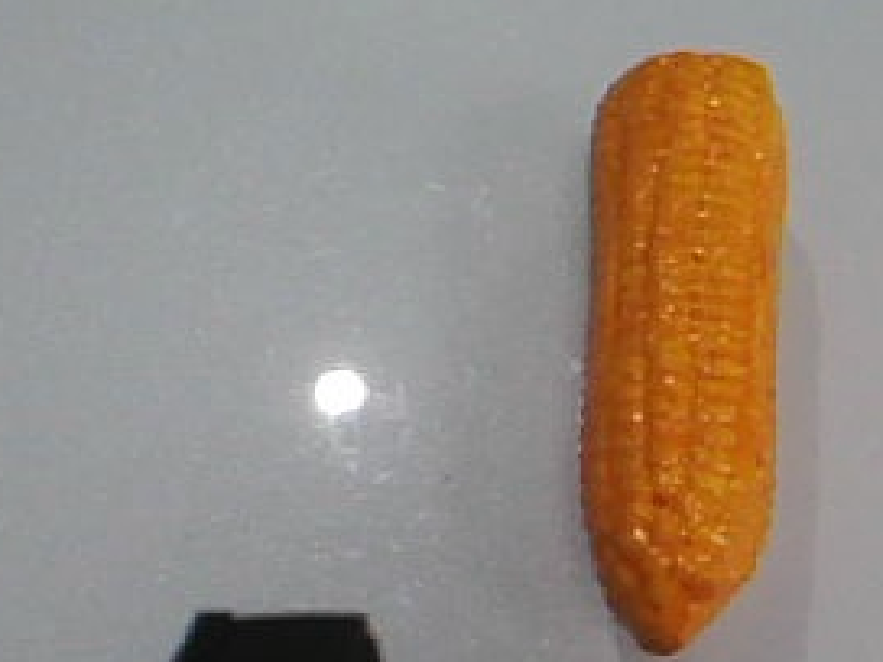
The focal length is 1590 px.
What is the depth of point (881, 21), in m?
0.417
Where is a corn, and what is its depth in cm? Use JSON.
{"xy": [686, 141], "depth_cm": 33.8}
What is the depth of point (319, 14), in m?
0.418
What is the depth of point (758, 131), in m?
0.342
